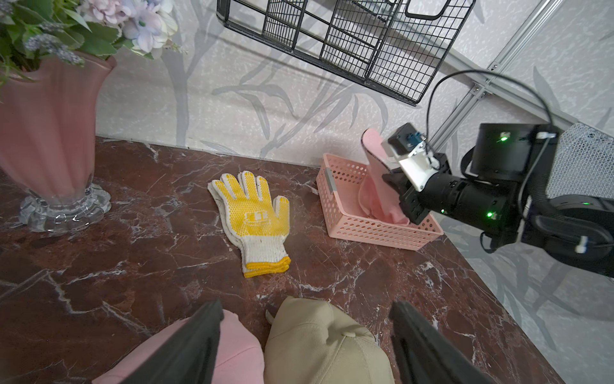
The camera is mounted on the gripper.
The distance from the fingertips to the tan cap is 6.6 in.
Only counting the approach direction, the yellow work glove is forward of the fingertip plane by 11.5 in.
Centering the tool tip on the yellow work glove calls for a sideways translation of 4.0 in left.
